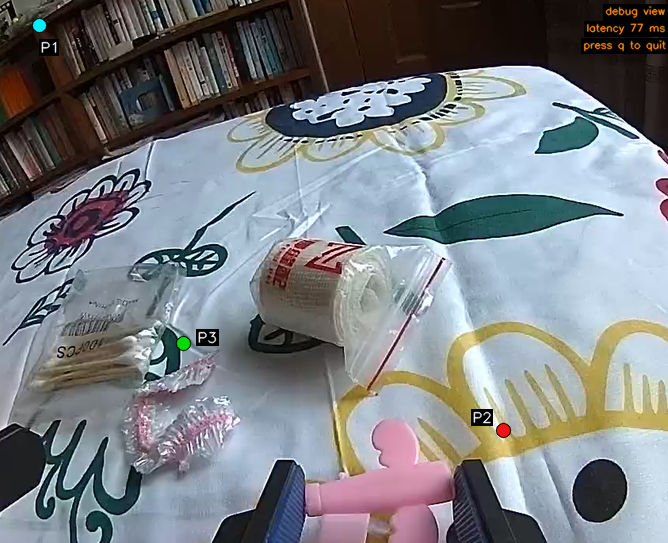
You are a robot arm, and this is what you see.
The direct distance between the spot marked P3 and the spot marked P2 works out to 14.4 cm.
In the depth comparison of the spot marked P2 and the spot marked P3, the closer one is the spot marked P2.
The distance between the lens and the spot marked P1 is 122.4 cm.
